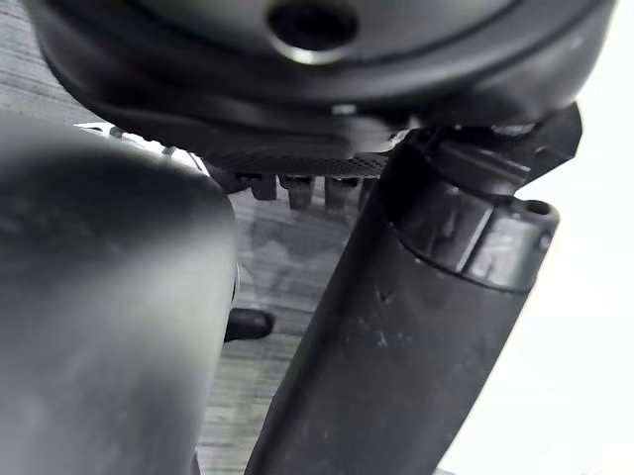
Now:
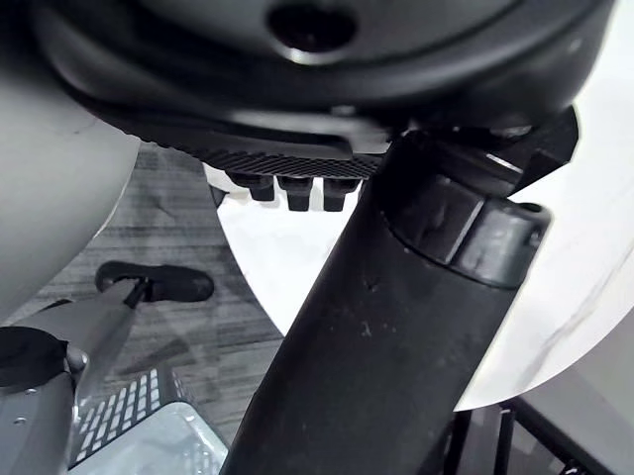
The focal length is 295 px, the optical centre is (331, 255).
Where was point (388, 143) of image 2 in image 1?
on the gripper
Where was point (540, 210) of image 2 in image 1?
on the gripper
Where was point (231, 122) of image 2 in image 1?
on the gripper
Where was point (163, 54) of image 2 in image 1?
on the gripper
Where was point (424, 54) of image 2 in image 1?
on the gripper
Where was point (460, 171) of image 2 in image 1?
on the gripper
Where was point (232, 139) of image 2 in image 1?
on the gripper
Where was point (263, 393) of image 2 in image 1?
on the gripper
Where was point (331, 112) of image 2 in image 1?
on the gripper
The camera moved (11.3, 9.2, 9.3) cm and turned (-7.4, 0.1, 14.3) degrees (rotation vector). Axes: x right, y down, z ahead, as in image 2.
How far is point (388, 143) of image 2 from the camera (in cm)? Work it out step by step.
In image 1: it moves with the camera, so can't triangulate
Depth by eye ~ 5.7 cm
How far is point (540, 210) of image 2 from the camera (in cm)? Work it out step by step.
In image 1: it moves with the camera, so can't triangulate
Depth by eye ~ 4.9 cm
